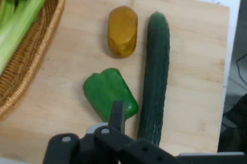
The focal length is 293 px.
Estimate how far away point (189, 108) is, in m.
0.492
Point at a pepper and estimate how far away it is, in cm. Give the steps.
Position in the image: (108, 93)
Edges: (92, 106), (127, 86)
Apparent size = √((127 − 92)² + (106 − 86)²) = 40 px
Physical size ≈ 5.9 cm
Depth = focal length × physical size / apparent size = 293 × 5.9 / 40 = 43.2 cm
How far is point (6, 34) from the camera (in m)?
0.470
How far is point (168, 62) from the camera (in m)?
0.491
